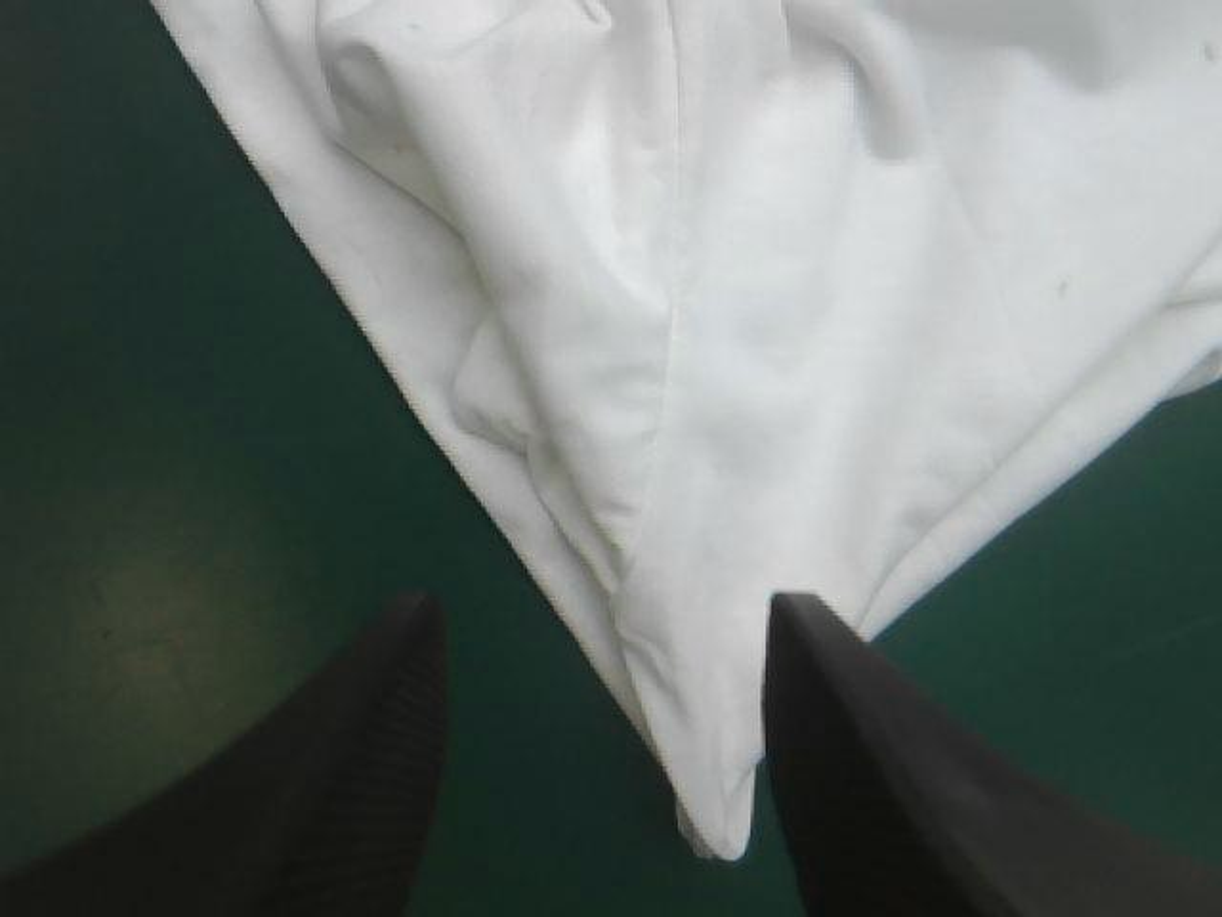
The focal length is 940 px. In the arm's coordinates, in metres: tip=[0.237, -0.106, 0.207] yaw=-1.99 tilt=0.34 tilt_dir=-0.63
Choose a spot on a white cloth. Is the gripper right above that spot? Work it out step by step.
White cloth: pixel (757, 295)
Spot straight below the gripper: (574, 516)
Gap right in the image ≈ 0.051 m
Gap up in the image ≈ 0.057 m
Image right, in the arm's axes = (cos(yaw), sin(yaw)) = (cos(-1.99), sin(-1.99)) = (-0.407, -0.913)
Image up, in the arm's axes = (-sin(yaw), cos(yaw)) = (0.913, -0.407)
Move = gap right × image right + gap up × image up = 0.051 × (-0.407, -0.913) + 0.057 × (0.913, -0.407) = (0.031, -0.070) m
Goal = tip + move = (0.237, -0.106) + (0.031, -0.070) = (0.268, -0.176) m
Distance to move = √(0.031² + (-0.070)²) = 0.077 m
Lined up (within 0.02 m)? 0.077 ≥ 0.02, so no
